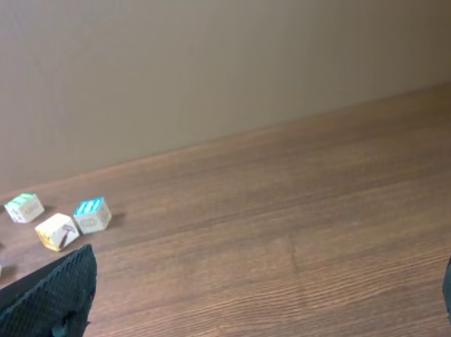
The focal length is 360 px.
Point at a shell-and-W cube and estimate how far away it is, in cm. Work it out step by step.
Position in the image: (91, 215)
Edges: (88, 200), (96, 231)
Apparent size = sqrt((96 - 88)**2 + (231 - 200)**2) = 32 px
Actual size ~ 3.9 cm
Depth = focal length * actual size / apparent size = 360 * 3.9 / 32 = 43.9 cm
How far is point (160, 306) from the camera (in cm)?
32.8
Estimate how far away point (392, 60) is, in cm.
64.9
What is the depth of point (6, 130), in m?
0.568
